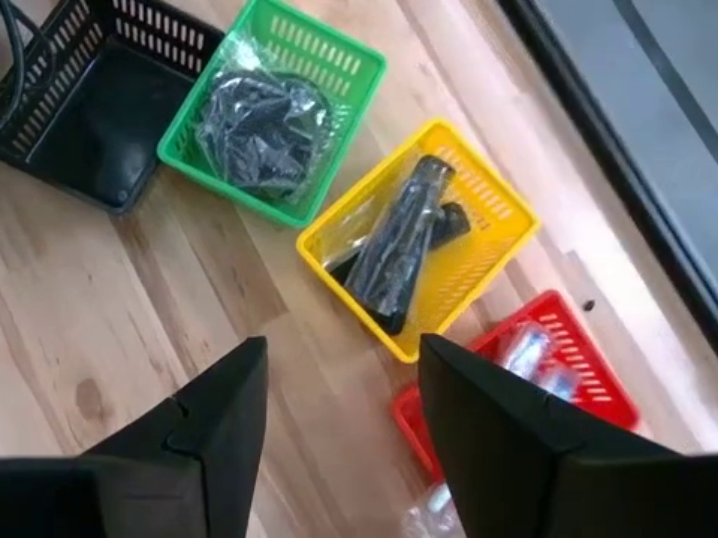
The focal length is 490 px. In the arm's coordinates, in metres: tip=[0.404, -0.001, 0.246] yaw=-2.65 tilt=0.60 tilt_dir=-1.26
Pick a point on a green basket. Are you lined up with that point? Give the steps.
Green basket: pixel (313, 51)
Spot straight below the gripper: (274, 373)
Gap right in the picture ≈ 0.023 m
Gap up in the picture ≈ 0.245 m
Picture right, in the arm's axes = (cos(yaw), sin(yaw)) = (cos(-2.65), sin(-2.65)) = (-0.882, -0.472)
Picture up, in the arm's axes = (-sin(yaw), cos(yaw)) = (0.472, -0.882)
Move = gap right × picture right + gap up × picture up = 0.023 × (-0.882, -0.472) + 0.245 × (0.472, -0.882) = (0.095, -0.227) m
Goal = tip + move = (0.404, -0.001) + (0.095, -0.227) = (0.499, -0.228) m
Distance to move = √(0.095² + (-0.227)²) = 0.246 m
Lined up (within 0.02 m)? 0.246 ≥ 0.02, so no
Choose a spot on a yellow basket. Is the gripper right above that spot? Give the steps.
Yellow basket: pixel (462, 266)
Spot straight below the gripper: (274, 373)
Gap right in the picture ≈ 0.147 m
Gap up in the picture ≈ 0.084 m
Picture right, in the arm's axes = (cos(yaw), sin(yaw)) = (cos(-2.65), sin(-2.65)) = (-0.882, -0.472)
Picture up, in the arm's axes = (-sin(yaw), cos(yaw)) = (0.472, -0.882)
Move = gap right × picture right + gap up × picture up = 0.147 × (-0.882, -0.472) + 0.084 × (0.472, -0.882) = (-0.090, -0.143) m
Goal = tip + move = (0.404, -0.001) + (-0.090, -0.143) = (0.314, -0.144) m
Distance to move = √((-0.090)² + (-0.143)²) = 0.169 m
Lined up (within 0.02 m)? 0.169 ≥ 0.02, so no
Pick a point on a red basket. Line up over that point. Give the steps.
Red basket: pixel (602, 398)
Spot straight below the gripper: (274, 373)
Gap right in the picture ≈ 0.239 m
Gap up in the picture ≈ -0.017 m
Picture right, in the arm's axes = (cos(yaw), sin(yaw)) = (cos(-2.65), sin(-2.65)) = (-0.882, -0.472)
Picture up, in the arm's axes = (-sin(yaw), cos(yaw)) = (0.472, -0.882)
Move = gap right × picture right + gap up × picture up = 0.239 × (-0.882, -0.472) + (-0.017) × (0.472, -0.882) = (-0.219, -0.098) m
Goal = tip + move = (0.404, -0.001) + (-0.219, -0.098) = (0.185, -0.099) m
Distance to move = √((-0.219)² + (-0.098)²) = 0.240 m
Lined up before moving (within 0.02 m)? 0.240 ≥ 0.02, so no
